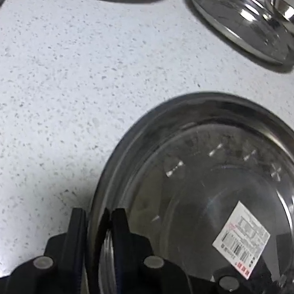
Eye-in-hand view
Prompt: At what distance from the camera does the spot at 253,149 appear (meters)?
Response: 0.176

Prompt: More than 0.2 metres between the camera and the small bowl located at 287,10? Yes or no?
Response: Yes

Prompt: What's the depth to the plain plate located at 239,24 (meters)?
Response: 0.295

